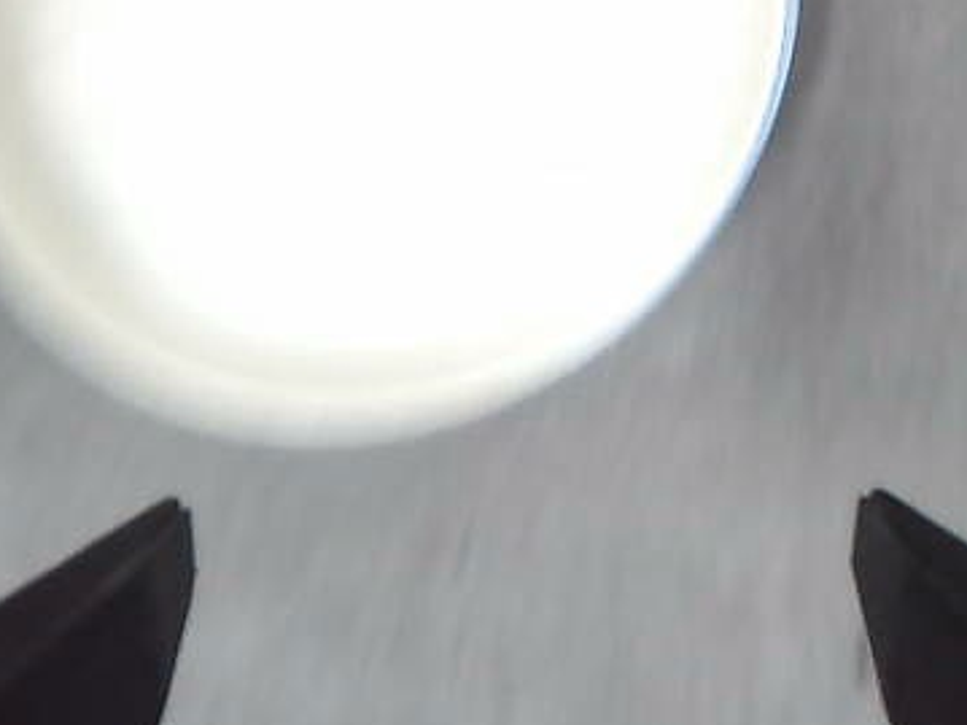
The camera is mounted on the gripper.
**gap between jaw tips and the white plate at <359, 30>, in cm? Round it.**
22 cm in a straight line.

